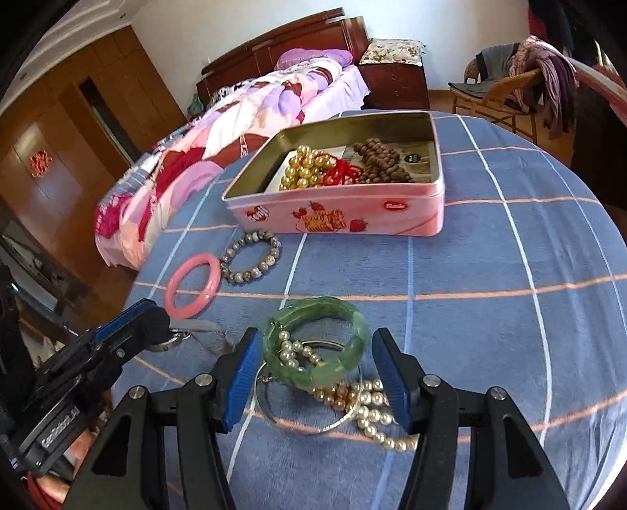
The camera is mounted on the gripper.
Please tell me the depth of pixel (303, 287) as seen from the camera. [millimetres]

Approximately 180 mm

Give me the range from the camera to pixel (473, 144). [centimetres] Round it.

Approximately 21 cm

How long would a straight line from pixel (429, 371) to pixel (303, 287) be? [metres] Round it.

Approximately 0.11 m

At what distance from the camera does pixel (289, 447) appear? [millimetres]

Approximately 113 mm

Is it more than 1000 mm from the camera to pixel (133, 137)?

Yes

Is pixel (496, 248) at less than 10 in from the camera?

Yes

